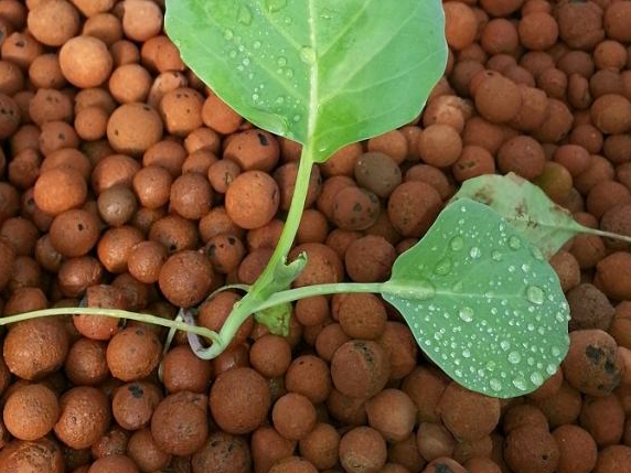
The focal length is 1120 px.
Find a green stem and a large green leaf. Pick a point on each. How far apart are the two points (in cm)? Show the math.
Green stem: pixel (273, 267), depth ~ 21.0 cm
Large green leaf: pixel (314, 28), depth ~ 19.6 cm
Gap in the image plane ~ 4.5 cm
Depth gap = 21.0 - 19.6 = 1.4 cm
Straight-line distance = sqrt(gap in the image plane**2 + depth gap**2) = sqrt(4.5**2 + 1.4**2) = 4.7 cm
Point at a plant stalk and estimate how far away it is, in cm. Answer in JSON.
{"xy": [111, 315], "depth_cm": 22.1}
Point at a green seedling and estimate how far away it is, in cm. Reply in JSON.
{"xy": [328, 99], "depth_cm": 19.7}
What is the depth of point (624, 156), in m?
0.272
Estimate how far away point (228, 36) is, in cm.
19.5
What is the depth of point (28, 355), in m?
0.221
